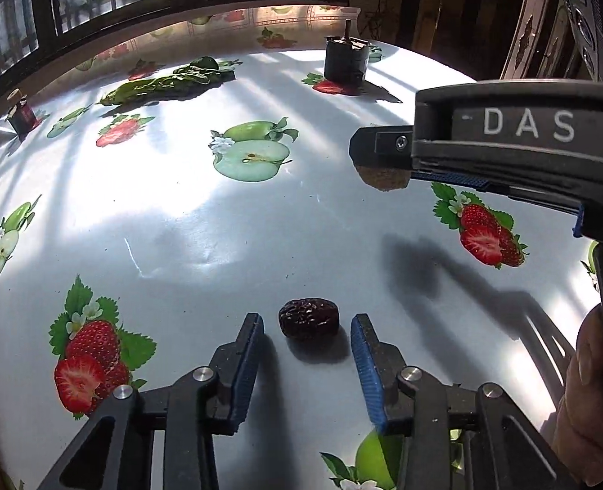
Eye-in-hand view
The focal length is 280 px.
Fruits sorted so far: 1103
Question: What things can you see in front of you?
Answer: I can see a dark wrinkled dried fruit, some green leaves, a small dark cylindrical object and a gripper, all around a table with a fruit-patterned cover.

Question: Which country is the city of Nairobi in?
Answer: Nairobi is in Kenya.

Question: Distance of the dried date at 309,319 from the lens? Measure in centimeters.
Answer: 11.5 cm

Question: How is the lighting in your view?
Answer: Bright light falls across the table, leaving strong glare in places and distinct shadows.

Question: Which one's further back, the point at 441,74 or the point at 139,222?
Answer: the point at 441,74

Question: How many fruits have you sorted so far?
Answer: I have sorted 1103 fruits so far.

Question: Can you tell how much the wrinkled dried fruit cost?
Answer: No, I can't tell its price from a photo.

